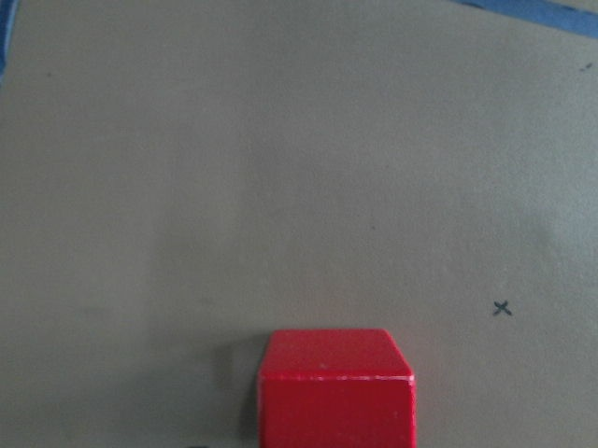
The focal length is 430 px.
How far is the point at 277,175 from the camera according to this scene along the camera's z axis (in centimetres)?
18.5

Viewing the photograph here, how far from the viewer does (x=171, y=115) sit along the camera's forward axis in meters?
0.184

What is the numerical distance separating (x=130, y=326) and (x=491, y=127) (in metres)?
0.177

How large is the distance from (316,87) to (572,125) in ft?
0.359

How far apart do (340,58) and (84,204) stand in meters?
0.126

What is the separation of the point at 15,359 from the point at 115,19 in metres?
0.154

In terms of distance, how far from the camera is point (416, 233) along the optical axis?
185 mm

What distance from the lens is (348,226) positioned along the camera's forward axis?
185 millimetres

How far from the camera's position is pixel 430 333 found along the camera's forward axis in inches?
7.35

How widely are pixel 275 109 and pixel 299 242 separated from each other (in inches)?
2.26

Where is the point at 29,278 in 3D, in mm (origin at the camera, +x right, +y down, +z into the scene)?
(-118, 24, 187)

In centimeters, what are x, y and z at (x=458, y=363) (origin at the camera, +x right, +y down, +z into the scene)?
(6.9, 6.1, 18.7)

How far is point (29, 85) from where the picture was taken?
0.604 ft

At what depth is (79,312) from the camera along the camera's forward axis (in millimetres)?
188

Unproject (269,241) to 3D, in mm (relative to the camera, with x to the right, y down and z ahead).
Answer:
(-13, 8, 186)

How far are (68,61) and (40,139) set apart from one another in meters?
0.036

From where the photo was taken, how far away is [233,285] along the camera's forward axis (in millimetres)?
187

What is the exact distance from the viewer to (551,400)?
18.7cm
